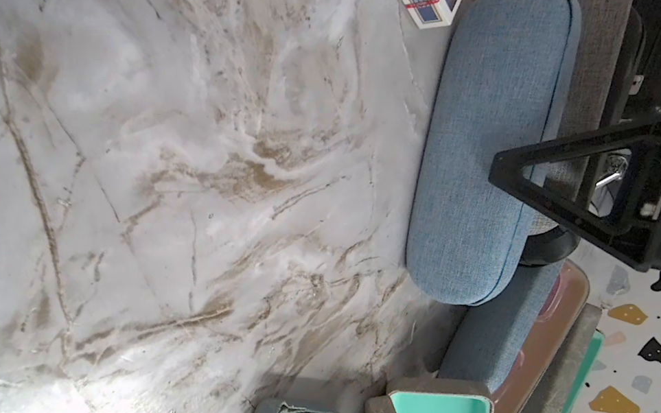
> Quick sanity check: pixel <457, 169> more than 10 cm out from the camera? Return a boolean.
True
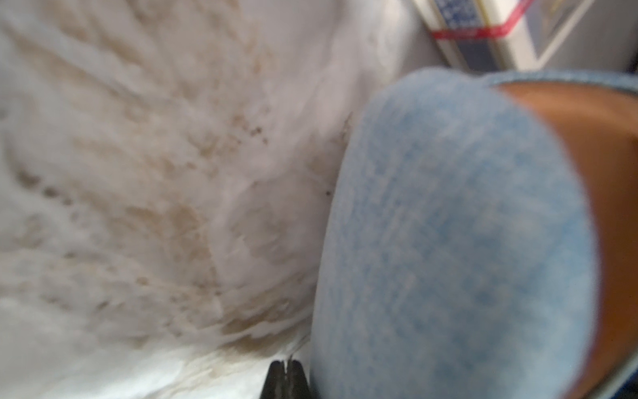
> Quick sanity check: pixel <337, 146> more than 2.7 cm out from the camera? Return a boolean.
True
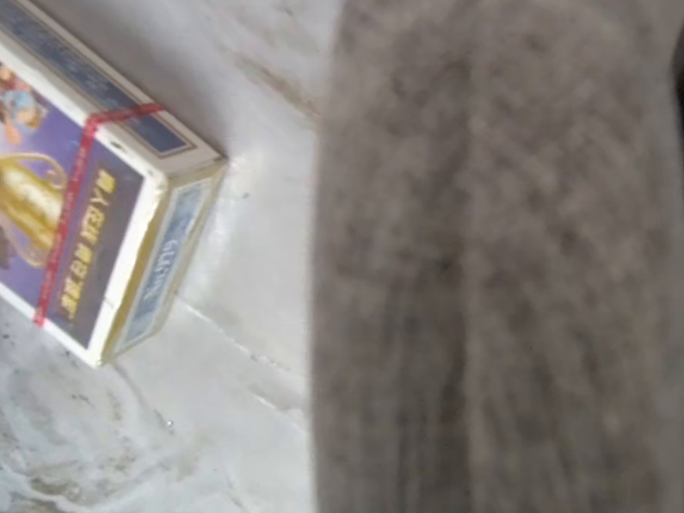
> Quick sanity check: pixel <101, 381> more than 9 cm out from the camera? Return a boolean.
True
